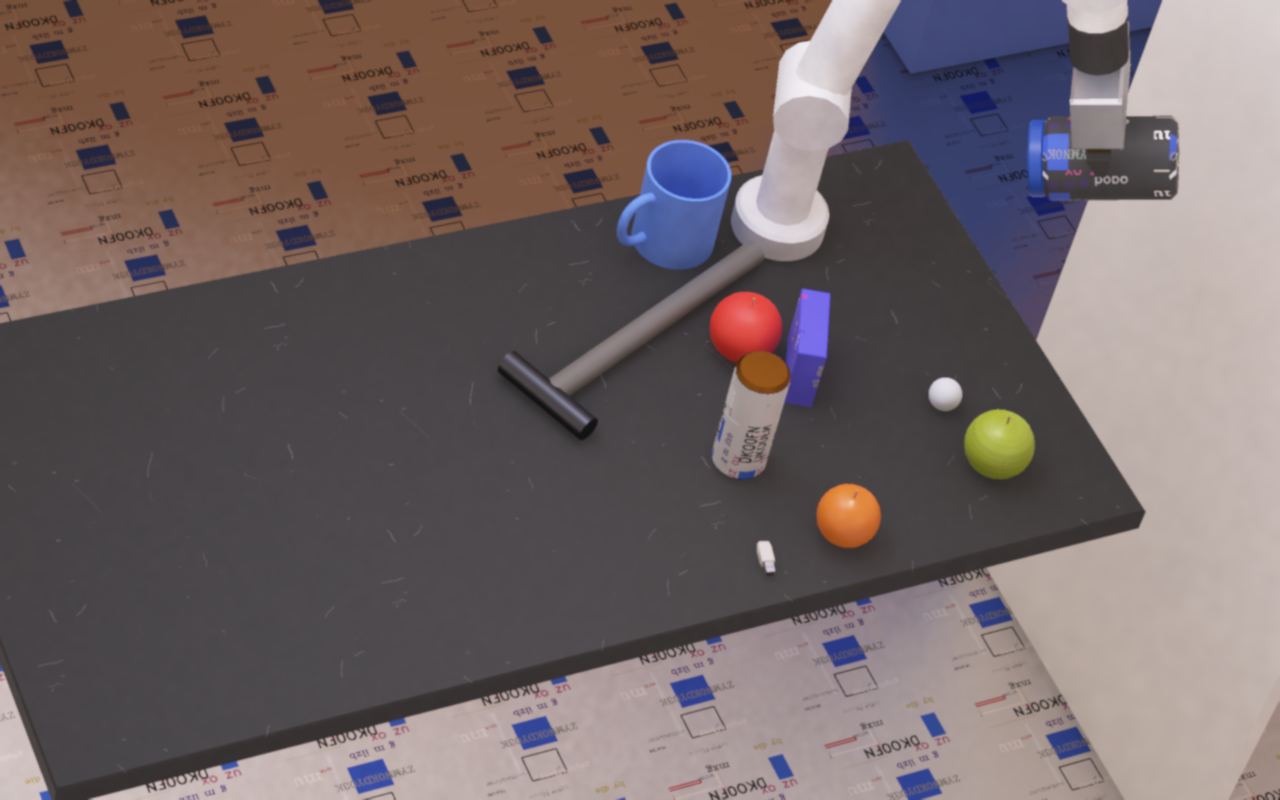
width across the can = 0.05 m
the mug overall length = 0.13 m
